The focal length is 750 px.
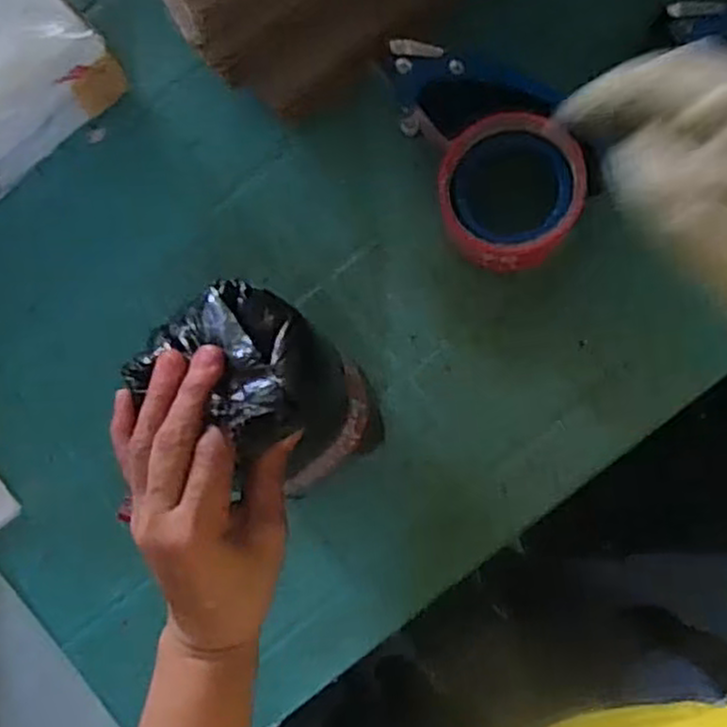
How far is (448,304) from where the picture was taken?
51.7 cm

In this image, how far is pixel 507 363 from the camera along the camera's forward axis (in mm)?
508

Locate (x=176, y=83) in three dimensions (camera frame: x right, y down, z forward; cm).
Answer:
(-13.3, -19.6, 53.1)

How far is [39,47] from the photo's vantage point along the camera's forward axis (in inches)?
19.24

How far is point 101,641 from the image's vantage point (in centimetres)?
50.6

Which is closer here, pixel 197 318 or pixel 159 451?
pixel 159 451

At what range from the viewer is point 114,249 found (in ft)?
1.732

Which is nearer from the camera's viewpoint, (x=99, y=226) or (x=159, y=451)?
(x=159, y=451)

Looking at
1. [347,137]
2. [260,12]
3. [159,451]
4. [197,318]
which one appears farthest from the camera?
[347,137]

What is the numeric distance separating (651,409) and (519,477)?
0.096 meters

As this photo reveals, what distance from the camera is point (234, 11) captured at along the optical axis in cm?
45.9

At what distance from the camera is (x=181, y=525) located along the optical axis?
30.8 centimetres

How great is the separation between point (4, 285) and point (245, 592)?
32.3cm

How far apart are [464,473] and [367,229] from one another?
0.588 feet

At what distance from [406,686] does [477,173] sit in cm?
87.1

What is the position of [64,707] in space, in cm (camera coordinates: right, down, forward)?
(-20.5, 23.6, 49.4)

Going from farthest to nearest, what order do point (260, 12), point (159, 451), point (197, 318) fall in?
point (260, 12), point (197, 318), point (159, 451)

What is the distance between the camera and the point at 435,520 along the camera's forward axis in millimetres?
505

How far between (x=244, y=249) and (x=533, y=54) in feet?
0.759

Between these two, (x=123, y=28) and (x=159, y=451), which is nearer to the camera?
(x=159, y=451)

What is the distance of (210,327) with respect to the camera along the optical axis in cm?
35.0

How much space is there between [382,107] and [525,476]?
0.861 ft

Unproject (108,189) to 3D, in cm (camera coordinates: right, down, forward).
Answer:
(-18.2, -12.2, 53.2)
